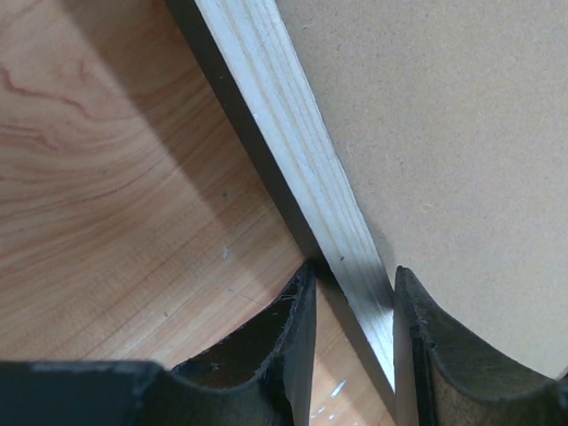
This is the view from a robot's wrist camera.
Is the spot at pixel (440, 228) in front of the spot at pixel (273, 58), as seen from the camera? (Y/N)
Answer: N
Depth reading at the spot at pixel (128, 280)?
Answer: 14.9 cm
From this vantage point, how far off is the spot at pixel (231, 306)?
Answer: 16.6 cm
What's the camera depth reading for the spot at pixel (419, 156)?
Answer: 14.4 cm
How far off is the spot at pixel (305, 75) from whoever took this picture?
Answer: 10.9 cm
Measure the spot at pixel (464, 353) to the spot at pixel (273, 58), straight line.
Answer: 7.2 cm
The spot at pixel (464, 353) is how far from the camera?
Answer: 7.8 cm
